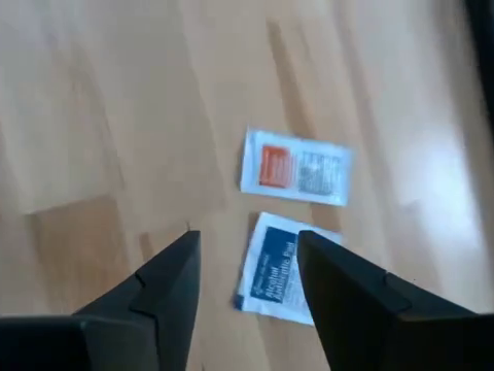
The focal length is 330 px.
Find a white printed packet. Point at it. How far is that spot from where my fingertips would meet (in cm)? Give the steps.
Where the fingertips would meet: at (254, 242), depth ≈ 10.9 cm
White printed packet: at (270, 293), depth ≈ 17.2 cm
Forward = object depth - fingertip depth = 17.2 - 10.9 = 6.3 cm
Right of the fingertips ≈ 1.4 cm
Down from the fingertips ≈ 3.7 cm
Total distance = sqrt(forward^2 + right^2 + down^2) = sqrt(6.3^2 + 1.4^2 + 3.7^2) = 7.4 cm
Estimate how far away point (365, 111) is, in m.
0.192
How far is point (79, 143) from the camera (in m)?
0.149
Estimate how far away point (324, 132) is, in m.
0.184
